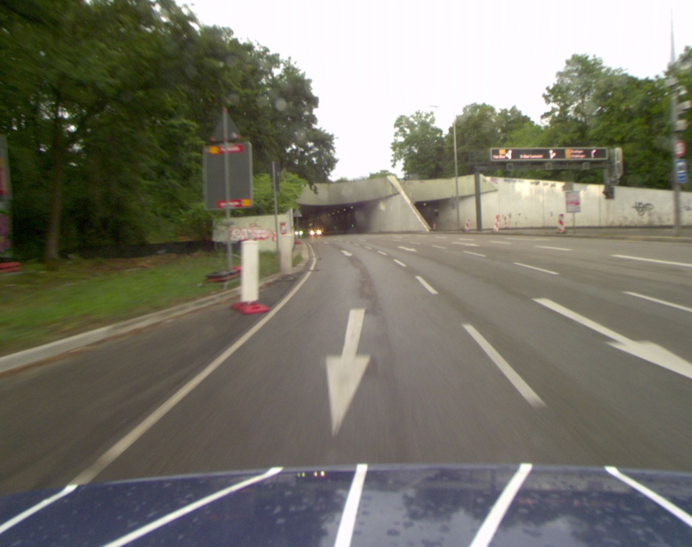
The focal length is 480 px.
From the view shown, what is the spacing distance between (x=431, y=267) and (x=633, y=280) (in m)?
5.75

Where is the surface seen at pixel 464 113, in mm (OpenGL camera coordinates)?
(18352, 24642, -71834)

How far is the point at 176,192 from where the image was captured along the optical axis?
82.2ft

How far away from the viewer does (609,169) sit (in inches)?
1585

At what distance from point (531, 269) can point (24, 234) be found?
19350 millimetres

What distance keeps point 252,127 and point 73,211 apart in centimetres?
1692

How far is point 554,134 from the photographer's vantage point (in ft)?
170

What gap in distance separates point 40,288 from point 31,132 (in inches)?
706

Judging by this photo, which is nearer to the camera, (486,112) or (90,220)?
(90,220)

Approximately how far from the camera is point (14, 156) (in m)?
17.3

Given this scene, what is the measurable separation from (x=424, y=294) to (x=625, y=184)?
3734 cm

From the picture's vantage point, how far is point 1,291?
10880mm

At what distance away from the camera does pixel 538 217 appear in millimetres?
52555

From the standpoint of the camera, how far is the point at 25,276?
12572mm

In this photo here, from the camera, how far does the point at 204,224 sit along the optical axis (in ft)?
75.8

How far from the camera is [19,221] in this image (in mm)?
20489

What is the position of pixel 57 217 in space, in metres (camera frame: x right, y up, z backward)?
(-9.70, 1.97, -16.62)

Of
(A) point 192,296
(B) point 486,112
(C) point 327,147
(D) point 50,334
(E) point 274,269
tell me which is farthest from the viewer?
(B) point 486,112

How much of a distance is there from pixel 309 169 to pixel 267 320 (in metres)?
52.5

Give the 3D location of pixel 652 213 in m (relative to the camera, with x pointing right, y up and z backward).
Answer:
(23.87, 4.72, -36.55)

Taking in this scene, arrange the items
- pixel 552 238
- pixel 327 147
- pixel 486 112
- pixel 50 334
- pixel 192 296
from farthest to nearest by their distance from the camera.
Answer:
1. pixel 486 112
2. pixel 327 147
3. pixel 552 238
4. pixel 192 296
5. pixel 50 334

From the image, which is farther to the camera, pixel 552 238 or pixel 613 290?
pixel 552 238

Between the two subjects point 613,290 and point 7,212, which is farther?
point 7,212
